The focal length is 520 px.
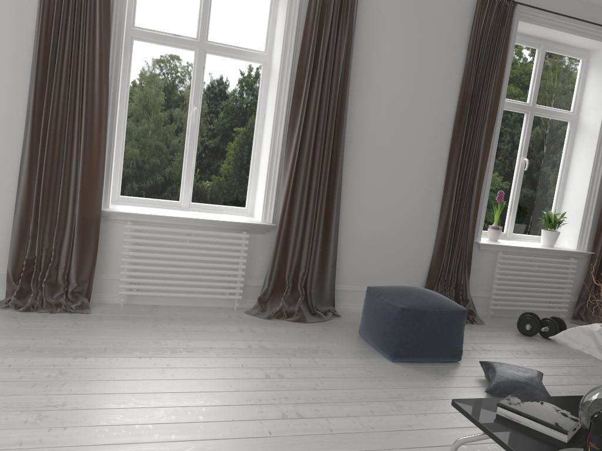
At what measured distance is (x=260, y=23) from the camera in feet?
13.5

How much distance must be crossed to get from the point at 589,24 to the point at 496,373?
11.2 ft

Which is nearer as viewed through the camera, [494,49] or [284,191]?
[284,191]

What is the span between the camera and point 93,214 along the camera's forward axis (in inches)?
138

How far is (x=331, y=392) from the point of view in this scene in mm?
2752

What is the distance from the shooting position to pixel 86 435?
207cm

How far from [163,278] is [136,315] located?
0.38 meters

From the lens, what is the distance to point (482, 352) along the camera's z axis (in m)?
3.74

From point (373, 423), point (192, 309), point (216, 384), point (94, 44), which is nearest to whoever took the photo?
point (373, 423)

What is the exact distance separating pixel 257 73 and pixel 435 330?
2.41m

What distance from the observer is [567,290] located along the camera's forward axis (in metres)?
4.91

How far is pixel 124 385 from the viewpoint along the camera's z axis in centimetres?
253

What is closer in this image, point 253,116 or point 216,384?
point 216,384

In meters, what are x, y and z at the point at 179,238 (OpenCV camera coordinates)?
(-0.87, 0.09, 3.74)

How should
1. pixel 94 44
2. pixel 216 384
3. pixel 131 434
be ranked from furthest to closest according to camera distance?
pixel 94 44
pixel 216 384
pixel 131 434

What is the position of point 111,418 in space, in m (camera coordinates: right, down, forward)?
(-0.81, 0.82, 2.22)

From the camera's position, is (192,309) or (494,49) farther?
(494,49)

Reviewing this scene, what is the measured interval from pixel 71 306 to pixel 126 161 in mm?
1169

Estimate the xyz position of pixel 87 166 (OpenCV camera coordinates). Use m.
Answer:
(-1.41, -0.39, 3.45)

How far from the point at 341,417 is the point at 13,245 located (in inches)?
95.3

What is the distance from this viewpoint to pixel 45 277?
346cm

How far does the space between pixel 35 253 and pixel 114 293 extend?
59 centimetres

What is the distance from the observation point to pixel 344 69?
12.8 feet
